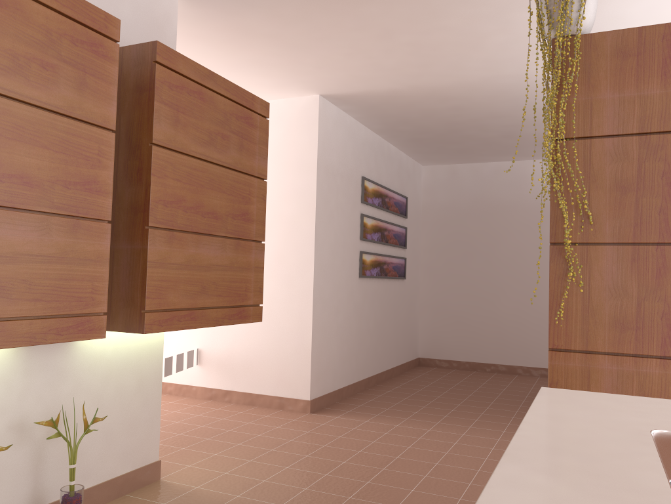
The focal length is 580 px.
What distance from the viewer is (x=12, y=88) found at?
1798 mm

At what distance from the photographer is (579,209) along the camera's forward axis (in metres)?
2.18

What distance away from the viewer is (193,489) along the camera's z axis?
283 centimetres

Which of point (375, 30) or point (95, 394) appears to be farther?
point (375, 30)

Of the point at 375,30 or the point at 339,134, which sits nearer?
the point at 375,30

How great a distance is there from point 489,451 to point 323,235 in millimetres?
2048

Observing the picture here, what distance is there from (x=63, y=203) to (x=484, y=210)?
18.8 ft

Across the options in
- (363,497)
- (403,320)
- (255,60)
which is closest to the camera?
(363,497)

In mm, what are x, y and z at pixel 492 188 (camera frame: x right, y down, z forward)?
(1883, -766, 6972)

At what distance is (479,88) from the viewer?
435 cm

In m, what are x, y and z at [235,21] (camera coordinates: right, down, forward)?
(-0.57, -1.32, 3.33)

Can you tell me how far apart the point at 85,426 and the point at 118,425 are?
1.32 ft

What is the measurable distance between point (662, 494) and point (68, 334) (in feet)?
6.06

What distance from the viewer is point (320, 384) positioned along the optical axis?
15.3 feet

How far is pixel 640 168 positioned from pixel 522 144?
411cm

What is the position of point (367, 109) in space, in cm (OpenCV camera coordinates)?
(27, -122, 499)

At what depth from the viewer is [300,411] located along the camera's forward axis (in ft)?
14.8

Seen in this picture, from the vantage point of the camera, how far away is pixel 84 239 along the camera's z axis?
206 cm

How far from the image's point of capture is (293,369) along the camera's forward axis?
4.57 m

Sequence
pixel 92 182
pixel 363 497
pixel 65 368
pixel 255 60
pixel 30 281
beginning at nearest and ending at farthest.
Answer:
1. pixel 30 281
2. pixel 92 182
3. pixel 65 368
4. pixel 363 497
5. pixel 255 60

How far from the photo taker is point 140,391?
2831 mm

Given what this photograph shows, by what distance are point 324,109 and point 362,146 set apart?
848mm
